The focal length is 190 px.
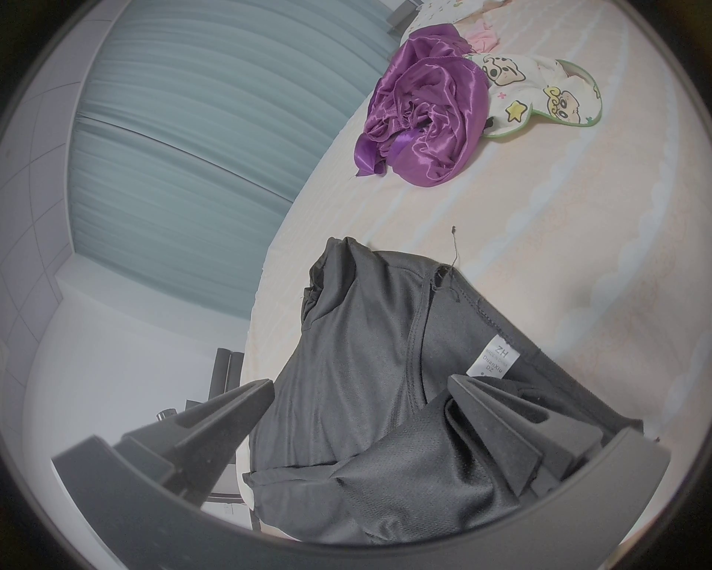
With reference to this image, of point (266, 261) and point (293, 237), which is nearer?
point (293, 237)

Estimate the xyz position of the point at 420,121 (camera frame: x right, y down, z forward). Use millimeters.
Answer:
(79, -202, 185)

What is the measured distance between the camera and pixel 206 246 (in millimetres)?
1580

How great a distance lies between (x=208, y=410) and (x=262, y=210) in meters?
1.758

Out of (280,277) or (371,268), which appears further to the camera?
(280,277)

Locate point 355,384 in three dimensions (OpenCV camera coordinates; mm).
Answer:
(0, 99, 180)

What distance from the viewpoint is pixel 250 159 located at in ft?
3.877

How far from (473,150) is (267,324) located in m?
0.650

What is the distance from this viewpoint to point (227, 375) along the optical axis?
1.632m

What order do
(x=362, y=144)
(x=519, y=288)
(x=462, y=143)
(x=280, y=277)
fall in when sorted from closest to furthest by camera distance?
(x=519, y=288) → (x=462, y=143) → (x=362, y=144) → (x=280, y=277)

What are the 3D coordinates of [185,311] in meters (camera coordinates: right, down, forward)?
(-2.079, 0.322, 1.848)

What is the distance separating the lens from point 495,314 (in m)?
0.109

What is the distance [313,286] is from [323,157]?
96.5cm

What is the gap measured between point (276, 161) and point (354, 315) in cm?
153.0

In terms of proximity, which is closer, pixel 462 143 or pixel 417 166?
pixel 462 143

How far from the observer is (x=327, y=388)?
0.680 feet

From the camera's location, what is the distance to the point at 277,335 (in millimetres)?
460

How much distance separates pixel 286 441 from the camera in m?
0.241

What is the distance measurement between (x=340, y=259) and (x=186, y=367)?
7.715 feet

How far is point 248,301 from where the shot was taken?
217.9cm

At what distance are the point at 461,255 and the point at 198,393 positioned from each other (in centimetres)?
238.0

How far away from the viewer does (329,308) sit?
0.260 metres

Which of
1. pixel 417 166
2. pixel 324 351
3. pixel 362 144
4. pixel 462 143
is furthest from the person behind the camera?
pixel 362 144
